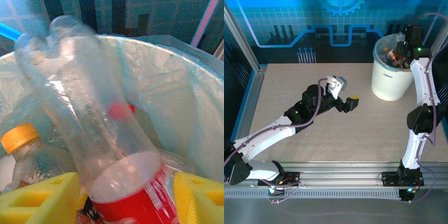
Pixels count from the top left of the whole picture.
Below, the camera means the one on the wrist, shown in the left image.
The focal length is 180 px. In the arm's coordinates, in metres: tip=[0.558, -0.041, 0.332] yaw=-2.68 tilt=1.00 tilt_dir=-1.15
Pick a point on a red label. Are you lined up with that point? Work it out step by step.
Red label: at (137, 205)
Going straight down, the gripper lands at: (123, 191)
Error right in the picture ≈ 0.009 m
Error up in the picture ≈ -0.009 m
Picture right, in the arm's axes = (cos(yaw), sin(yaw)) = (cos(-2.68), sin(-2.68)) = (-0.895, -0.445)
Picture up, in the arm's axes = (-sin(yaw), cos(yaw)) = (0.445, -0.895)
Move = error right * picture right + error up * picture up = 0.009 * (-0.895, -0.445) + (-0.009) * (0.445, -0.895) = (-0.012, 0.004) m
New position = tip + move = (0.558, -0.041) + (-0.012, 0.004) = (0.546, -0.037) m
Distance to move = sqrt((-0.012)^2 + 0.004^2) = 0.013 m
Lined up (within 0.02 m)? 0.013 < 0.02, so yes
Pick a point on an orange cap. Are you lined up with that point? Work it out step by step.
Orange cap: at (20, 135)
Going straight down, the gripper lands at: (123, 191)
Error right in the picture ≈ -0.082 m
Error up in the picture ≈ 0.042 m
Picture right, in the arm's axes = (cos(yaw), sin(yaw)) = (cos(-2.68), sin(-2.68)) = (-0.895, -0.445)
Picture up, in the arm's axes = (-sin(yaw), cos(yaw)) = (0.445, -0.895)
Move = error right * picture right + error up * picture up = -0.082 * (-0.895, -0.445) + 0.042 * (0.445, -0.895) = (0.092, -0.001) m
New position = tip + move = (0.558, -0.041) + (0.092, -0.001) = (0.650, -0.042) m
Distance to move = sqrt(0.092^2 + (-0.001)^2) = 0.092 m
Lined up (within 0.02 m)? 0.092 >= 0.02, so no
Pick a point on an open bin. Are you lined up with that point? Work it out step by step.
Open bin: at (206, 116)
Going straight down, the gripper lands at: (123, 191)
Error right in the picture ≈ 0.078 m
Error up in the picture ≈ 0.064 m
Picture right, in the arm's axes = (cos(yaw), sin(yaw)) = (cos(-2.68), sin(-2.68)) = (-0.895, -0.445)
Picture up, in the arm's axes = (-sin(yaw), cos(yaw)) = (0.445, -0.895)
Move = error right * picture right + error up * picture up = 0.078 * (-0.895, -0.445) + 0.064 * (0.445, -0.895) = (-0.041, -0.092) m
New position = tip + move = (0.558, -0.041) + (-0.041, -0.092) = (0.517, -0.133) m
Distance to move = sqrt((-0.041)^2 + (-0.092)^2) = 0.101 m
Lined up (within 0.02 m)? 0.101 >= 0.02, so no
